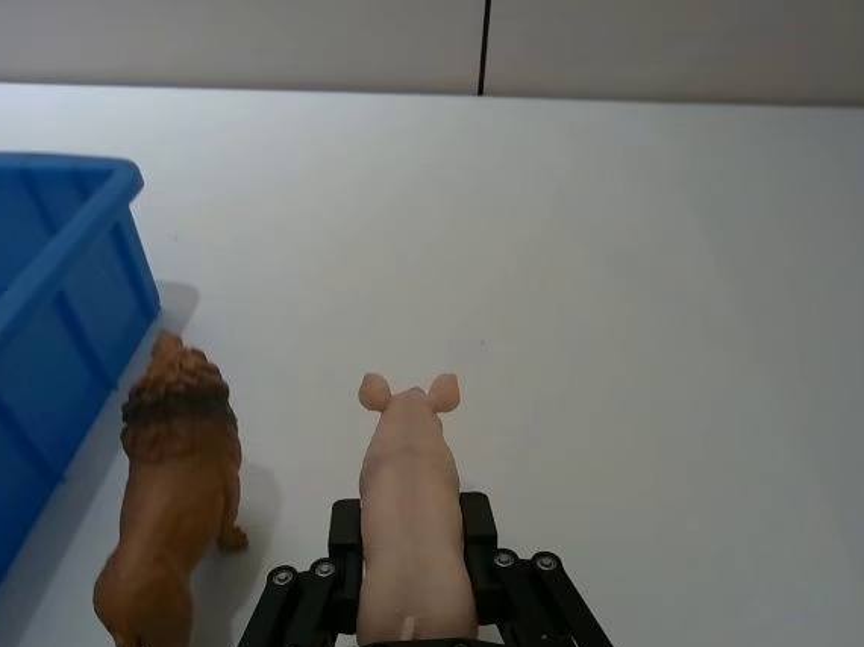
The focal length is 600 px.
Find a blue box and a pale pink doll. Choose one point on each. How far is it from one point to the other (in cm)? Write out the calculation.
Blue box: at (17, 335), depth ≈ 18.9 cm
Pale pink doll: at (410, 491), depth ≈ 15.6 cm
Offset across the image ≈ 13.1 cm
Depth offset = 18.9 − 15.6 = 3.3 cm
Total distance = √(offset across the image² + depth offset²) = √(13.1² + 3.3²) = 13.5 cm
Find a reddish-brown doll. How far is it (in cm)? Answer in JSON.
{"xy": [179, 502], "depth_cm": 16.1}
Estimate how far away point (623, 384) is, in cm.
25.8
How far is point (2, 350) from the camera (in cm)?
18.2
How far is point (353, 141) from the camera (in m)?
0.418
